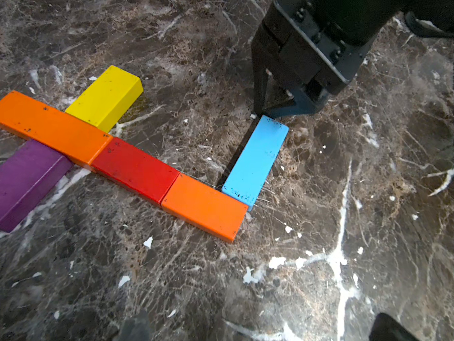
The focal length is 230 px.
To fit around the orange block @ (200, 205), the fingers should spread 3 cm.
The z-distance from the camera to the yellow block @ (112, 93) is 20 cm.
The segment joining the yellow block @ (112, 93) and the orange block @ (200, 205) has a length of 12 cm.
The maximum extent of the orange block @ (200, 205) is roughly 6 cm.
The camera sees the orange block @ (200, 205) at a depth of 17 cm.
